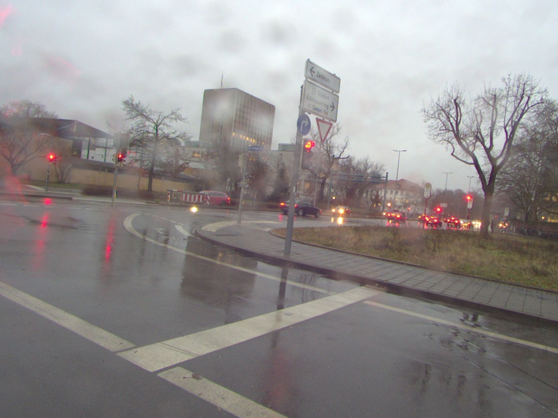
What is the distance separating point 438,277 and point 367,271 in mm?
1796

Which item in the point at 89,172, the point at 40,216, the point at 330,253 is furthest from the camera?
the point at 89,172

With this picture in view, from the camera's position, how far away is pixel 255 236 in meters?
14.3

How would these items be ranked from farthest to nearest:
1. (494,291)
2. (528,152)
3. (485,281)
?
(528,152) > (485,281) > (494,291)

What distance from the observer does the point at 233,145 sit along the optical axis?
228ft

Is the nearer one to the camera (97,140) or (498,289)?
(498,289)

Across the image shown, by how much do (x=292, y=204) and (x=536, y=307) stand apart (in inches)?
1146

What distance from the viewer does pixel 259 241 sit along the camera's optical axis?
1302cm

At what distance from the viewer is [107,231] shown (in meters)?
12.1

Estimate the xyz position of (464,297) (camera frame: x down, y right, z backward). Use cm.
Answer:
(173, 380, -781)

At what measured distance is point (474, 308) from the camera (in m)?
7.43

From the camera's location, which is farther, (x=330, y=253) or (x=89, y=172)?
(x=89, y=172)

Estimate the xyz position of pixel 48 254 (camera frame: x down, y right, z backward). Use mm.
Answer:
(841, -4457, -7973)

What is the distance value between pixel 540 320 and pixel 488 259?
5352 mm

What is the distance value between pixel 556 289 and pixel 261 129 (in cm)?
853

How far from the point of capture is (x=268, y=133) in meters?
11.2

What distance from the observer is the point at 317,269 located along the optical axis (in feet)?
31.3

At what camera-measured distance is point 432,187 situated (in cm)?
2989

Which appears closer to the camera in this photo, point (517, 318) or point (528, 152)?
point (517, 318)

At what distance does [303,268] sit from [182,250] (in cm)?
317

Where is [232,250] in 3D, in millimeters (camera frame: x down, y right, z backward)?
(1167, -1335, -11488)

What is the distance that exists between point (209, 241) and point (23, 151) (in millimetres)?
38757

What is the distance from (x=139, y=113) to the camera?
5370 centimetres
